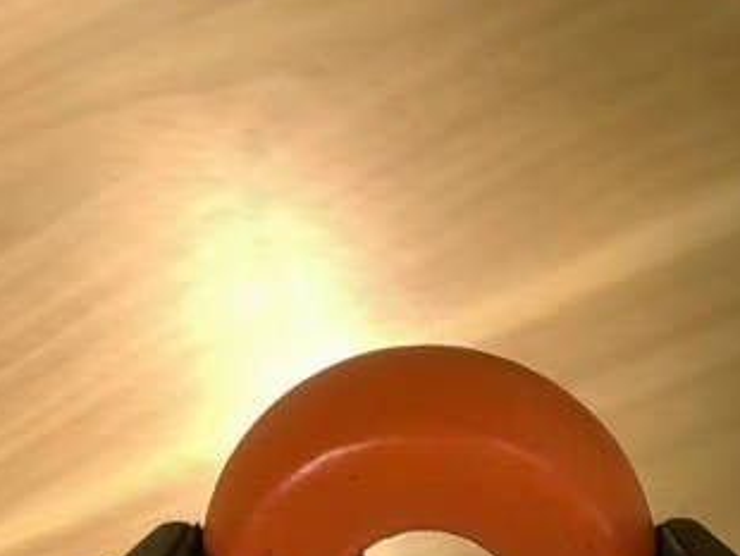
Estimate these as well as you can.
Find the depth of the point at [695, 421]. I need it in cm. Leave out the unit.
28.1
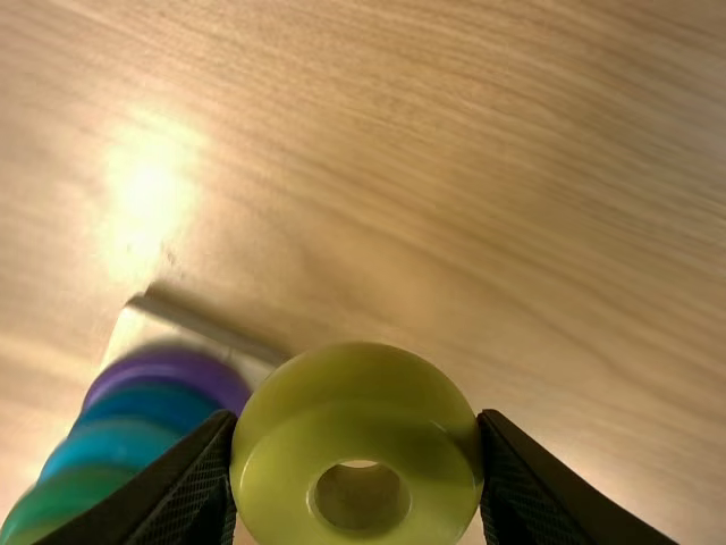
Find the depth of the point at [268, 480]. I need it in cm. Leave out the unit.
8.0
